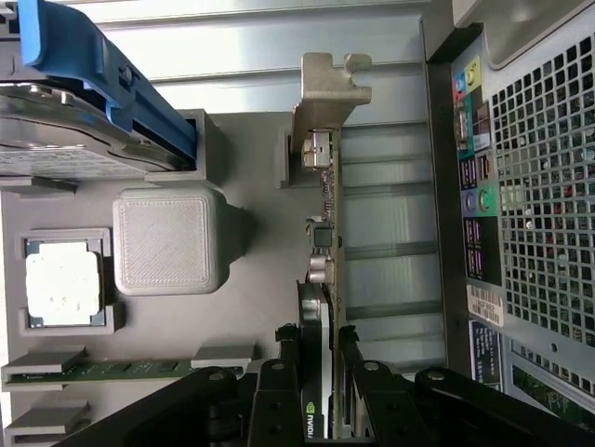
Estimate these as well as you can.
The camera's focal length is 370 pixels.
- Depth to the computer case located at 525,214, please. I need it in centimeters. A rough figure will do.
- 17 centimeters
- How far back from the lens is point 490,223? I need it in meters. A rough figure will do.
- 0.20 meters
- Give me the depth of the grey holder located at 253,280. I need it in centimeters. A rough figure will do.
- 24 centimeters
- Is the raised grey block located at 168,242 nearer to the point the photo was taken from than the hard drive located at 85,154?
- yes
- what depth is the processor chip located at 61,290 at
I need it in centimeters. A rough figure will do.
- 22 centimeters
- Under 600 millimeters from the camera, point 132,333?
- yes
